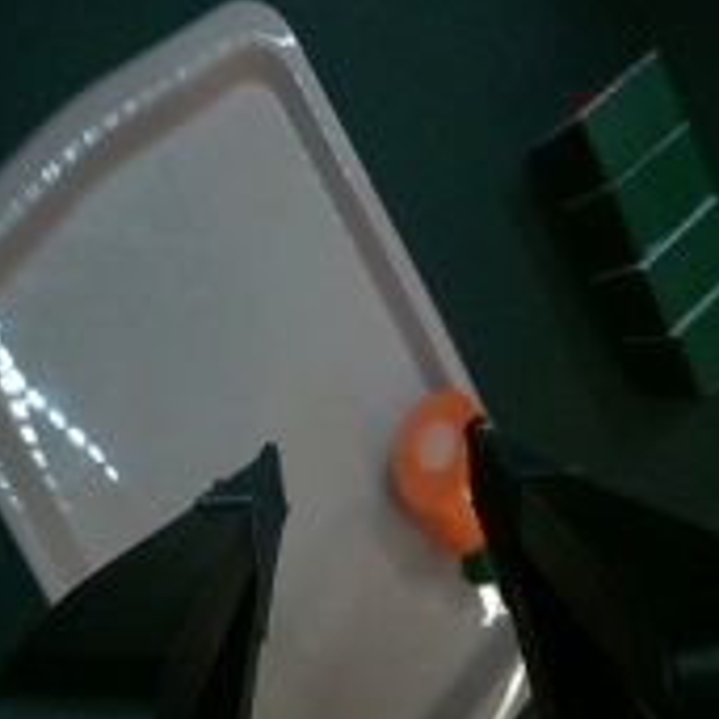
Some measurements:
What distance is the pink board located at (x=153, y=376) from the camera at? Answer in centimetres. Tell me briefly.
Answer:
About 24.3 centimetres from the camera.
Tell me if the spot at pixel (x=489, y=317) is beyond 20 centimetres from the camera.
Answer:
Yes.
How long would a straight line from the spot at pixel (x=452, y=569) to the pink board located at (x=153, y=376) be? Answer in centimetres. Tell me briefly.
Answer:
Around 12.9 centimetres, point to point.
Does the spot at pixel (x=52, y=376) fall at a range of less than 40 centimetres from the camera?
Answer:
Yes.
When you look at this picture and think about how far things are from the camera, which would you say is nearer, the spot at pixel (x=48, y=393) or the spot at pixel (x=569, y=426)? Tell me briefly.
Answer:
It's the spot at pixel (x=48, y=393).
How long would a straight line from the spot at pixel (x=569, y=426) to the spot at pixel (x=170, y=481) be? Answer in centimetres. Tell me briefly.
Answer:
I'd say 16.0 centimetres.
